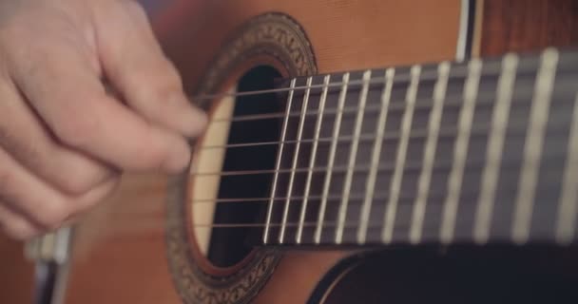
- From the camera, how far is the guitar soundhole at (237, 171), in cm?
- 38.4 cm
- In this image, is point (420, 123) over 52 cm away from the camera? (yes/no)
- No
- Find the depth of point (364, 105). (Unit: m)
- 0.301 m
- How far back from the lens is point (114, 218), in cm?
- 44.3 cm
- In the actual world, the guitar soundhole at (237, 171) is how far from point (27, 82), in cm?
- 9.4 cm
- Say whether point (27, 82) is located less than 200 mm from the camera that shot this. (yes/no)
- No
